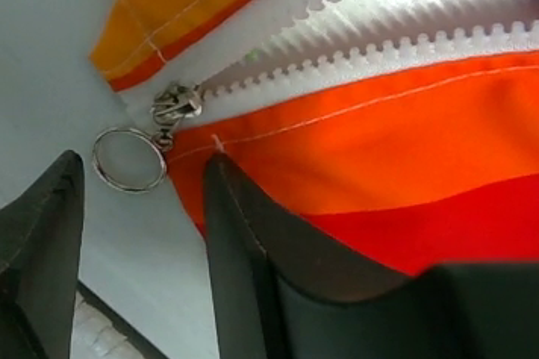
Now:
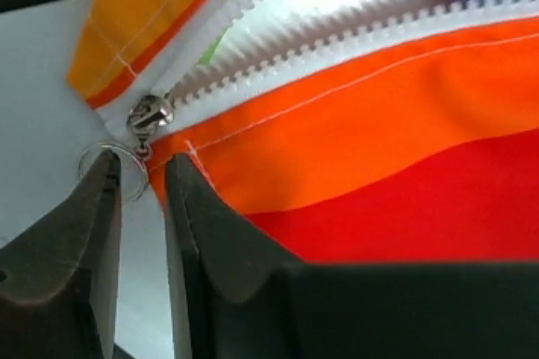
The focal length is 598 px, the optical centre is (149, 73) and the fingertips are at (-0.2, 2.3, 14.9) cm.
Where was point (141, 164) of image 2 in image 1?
[160, 154]
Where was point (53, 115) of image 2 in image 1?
[72, 92]
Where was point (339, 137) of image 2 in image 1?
[384, 150]
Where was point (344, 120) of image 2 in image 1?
[391, 133]
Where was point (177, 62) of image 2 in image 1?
[213, 56]
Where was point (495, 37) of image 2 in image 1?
out of view
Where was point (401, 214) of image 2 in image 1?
[448, 241]
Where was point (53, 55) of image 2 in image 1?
[79, 30]
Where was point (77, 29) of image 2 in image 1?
[108, 7]
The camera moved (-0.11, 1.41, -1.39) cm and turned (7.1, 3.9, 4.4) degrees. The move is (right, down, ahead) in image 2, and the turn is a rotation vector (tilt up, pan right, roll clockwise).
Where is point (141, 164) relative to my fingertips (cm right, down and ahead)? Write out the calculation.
In image 1: (160, 154)
Lens distortion: small
Corrected for the turn = (160, 154) rotated by (-7.1, -3.9, -4.4) degrees = (128, 232)
Disparity in y = 232 - 164 = 68 px
Pixels from centre = 232 - 73 = 159 px
Depth = (focal length * move down - pixels from centre * move ahead) / disparity = (598 * 1.41 - 159 * (-1.39)) / 68 = (843.18 - (-221.01)) / 68 = 1064.19 / 68 = 15.6 cm
Right of the camera = (x - centre x) * depth / focal length = (141 - 149) * 15.6 / 598 = -0.2 cm
Down from the camera = (y - centre y) * depth / focal length = (164 - 73) * 15.6 / 598 = 2.4 cm
From the fingertips = (right, down, depth) - fingertips = (-0.2, 2.4, 15.6) - (-0.2, 2.3, 14.9) = (0.0, 0.1, 0.7) cm
Between the fingers? yes
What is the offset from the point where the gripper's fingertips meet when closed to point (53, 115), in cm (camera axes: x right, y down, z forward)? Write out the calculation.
In image 1: (72, 92)
Lens distortion: small
Corrected for the turn = (72, 92) rotated by (-7.1, -3.9, -4.4) degrees = (34, 175)
Disparity in y = 175 - 115 = 60 px
Pixels from centre = 175 - 73 = 102 px
Depth = (focal length * move down - pixels from centre * move ahead) / disparity = (598 * 1.41 - 102 * (-1.39)) / 60 = (843.18 - (-141.78)) / 60 = 984.96 / 60 = 16.4 cm
Right of the camera = (x - centre x) * depth / focal length = (53 - 149) * 16.4 / 598 = -2.6 cm
Down from the camera = (y - centre y) * depth / focal length = (115 - 73) * 16.4 / 598 = 1.2 cm
From the fingertips = (right, down, depth) - fingertips = (-2.6, 1.2, 16.4) - (-0.2, 2.3, 14.9) = (-2.4, -1.1, 1.5) cm
Between the fingers? no
